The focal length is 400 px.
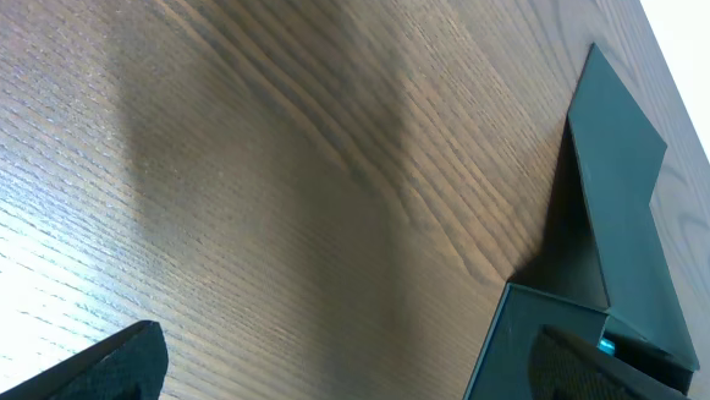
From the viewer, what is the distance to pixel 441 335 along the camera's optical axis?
306mm

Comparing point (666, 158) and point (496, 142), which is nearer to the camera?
point (496, 142)

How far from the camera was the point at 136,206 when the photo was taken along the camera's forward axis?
7.31 inches

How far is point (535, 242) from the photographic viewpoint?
0.36 meters

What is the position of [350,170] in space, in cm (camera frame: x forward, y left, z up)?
(24.8, 0.3, 1.8)

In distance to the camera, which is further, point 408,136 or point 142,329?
point 408,136

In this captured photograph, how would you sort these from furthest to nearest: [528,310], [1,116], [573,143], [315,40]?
[573,143] > [528,310] > [315,40] > [1,116]

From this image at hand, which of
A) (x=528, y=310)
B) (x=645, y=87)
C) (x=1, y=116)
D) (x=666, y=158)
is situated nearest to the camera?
(x=1, y=116)

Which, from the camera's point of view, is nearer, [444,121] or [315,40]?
[315,40]

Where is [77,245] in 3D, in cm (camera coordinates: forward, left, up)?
(17.4, 12.5, -2.0)

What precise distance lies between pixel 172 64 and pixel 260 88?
0.04 meters

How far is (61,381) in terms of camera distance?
0.205ft

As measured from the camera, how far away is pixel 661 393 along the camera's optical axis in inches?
2.48

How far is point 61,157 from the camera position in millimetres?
168

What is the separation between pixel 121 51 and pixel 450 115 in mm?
208

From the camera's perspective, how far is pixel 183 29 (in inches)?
7.47

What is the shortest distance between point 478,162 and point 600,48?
0.660 ft

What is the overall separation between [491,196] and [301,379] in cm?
20.0

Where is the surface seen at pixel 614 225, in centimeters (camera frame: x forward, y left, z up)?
(34.5, -22.3, -2.2)

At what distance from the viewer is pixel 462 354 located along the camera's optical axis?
12.64 inches

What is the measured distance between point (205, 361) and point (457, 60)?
0.838ft

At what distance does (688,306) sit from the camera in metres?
0.57

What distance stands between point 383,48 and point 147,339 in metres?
0.22
